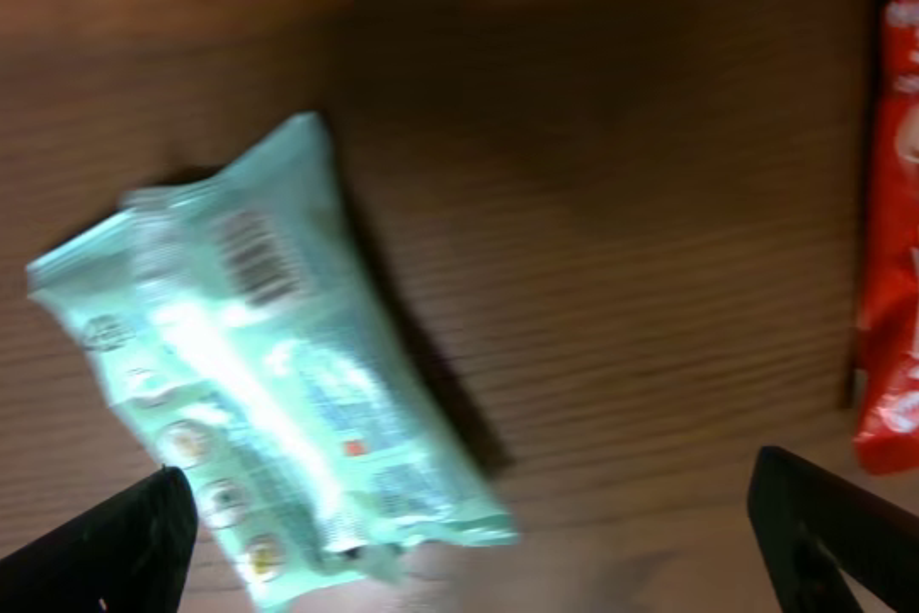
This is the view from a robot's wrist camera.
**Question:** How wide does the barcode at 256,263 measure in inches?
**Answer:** 0.6 inches.

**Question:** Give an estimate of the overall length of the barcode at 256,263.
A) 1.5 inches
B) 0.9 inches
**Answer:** B

